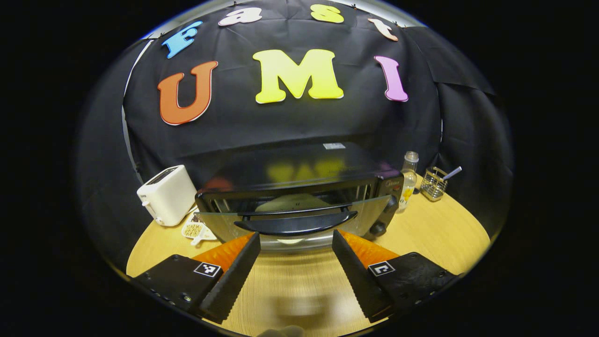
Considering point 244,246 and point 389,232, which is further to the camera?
point 389,232

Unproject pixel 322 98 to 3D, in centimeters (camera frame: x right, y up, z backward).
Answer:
(9.1, 30.7, -48.7)

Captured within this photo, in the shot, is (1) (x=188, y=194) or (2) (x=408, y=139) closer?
(1) (x=188, y=194)

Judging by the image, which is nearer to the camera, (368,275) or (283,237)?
(368,275)

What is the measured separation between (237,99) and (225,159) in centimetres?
25.8

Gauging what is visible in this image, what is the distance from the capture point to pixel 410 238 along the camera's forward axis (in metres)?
0.243

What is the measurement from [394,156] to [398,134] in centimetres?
12.6

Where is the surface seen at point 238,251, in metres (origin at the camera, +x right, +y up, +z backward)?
(-0.050, -0.075, -0.101)

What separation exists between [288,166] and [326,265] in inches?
9.02

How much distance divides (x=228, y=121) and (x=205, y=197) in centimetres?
39.8

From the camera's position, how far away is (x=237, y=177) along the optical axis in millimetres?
226

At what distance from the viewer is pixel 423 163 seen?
0.652m

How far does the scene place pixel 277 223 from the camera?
0.156 meters

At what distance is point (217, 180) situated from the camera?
21.8cm

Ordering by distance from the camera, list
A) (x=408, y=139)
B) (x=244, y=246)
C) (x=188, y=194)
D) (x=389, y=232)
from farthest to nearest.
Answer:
(x=408, y=139)
(x=188, y=194)
(x=389, y=232)
(x=244, y=246)

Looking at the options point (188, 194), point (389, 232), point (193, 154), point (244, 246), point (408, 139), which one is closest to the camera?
point (244, 246)

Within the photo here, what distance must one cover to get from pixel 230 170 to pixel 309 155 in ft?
0.510

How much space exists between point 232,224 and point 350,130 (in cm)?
53.5

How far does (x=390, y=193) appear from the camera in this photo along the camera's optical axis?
0.195 metres

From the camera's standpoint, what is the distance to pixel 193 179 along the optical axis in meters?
0.504

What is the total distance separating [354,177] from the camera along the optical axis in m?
0.191

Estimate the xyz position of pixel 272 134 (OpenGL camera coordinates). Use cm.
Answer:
(-9.0, 15.1, -50.8)

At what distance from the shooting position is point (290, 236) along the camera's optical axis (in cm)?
14.8
